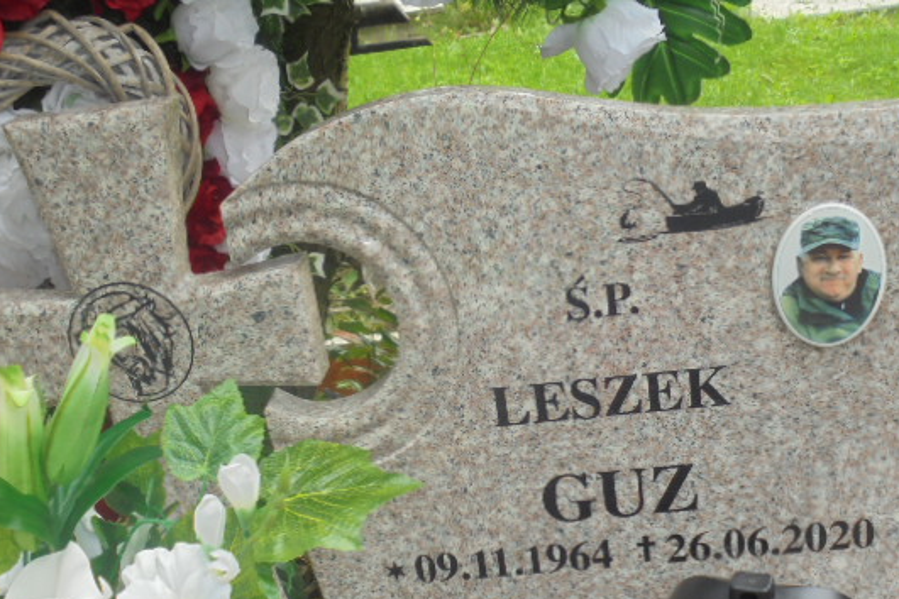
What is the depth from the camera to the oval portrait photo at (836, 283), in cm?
99.8
